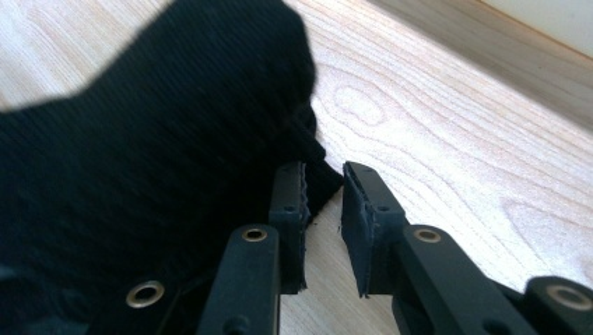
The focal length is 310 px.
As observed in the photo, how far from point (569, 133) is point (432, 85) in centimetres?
5.0

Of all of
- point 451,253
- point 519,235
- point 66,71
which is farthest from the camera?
point 66,71

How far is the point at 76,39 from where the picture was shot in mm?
178

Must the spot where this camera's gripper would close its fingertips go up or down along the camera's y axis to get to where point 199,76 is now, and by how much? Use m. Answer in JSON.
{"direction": "up", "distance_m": 0.030}

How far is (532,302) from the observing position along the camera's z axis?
5.3 cm

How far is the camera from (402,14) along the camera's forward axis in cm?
13.5

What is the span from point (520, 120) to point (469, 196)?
0.035 meters

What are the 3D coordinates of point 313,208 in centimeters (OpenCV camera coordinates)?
(0.6, 1.4, 10.5)

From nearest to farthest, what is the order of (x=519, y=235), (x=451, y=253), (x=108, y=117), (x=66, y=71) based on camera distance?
(x=451, y=253) → (x=108, y=117) → (x=519, y=235) → (x=66, y=71)

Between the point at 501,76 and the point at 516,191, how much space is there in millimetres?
46

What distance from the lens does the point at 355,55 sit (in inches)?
5.31

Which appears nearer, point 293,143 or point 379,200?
point 379,200

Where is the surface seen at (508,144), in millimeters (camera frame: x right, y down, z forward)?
(79, -8, 112)

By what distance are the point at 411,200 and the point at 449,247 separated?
0.055 meters

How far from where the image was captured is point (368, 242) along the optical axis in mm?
71

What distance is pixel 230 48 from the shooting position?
0.079m

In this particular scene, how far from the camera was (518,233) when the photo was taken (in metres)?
0.105

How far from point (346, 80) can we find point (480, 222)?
0.077m

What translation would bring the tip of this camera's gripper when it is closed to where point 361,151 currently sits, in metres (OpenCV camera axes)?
(0.018, -0.013, 0.012)

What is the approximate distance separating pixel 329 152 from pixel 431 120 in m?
0.042

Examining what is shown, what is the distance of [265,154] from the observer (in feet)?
0.309

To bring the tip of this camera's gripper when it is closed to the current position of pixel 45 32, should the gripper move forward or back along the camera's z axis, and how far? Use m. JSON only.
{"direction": "forward", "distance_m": 0.073}

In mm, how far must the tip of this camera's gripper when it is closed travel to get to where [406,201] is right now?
34

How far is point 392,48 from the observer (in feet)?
0.433

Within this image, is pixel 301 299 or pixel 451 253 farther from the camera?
pixel 301 299

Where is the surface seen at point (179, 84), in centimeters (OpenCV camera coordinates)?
(-3.0, -2.2, 8.0)

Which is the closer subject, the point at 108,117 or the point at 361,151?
the point at 108,117
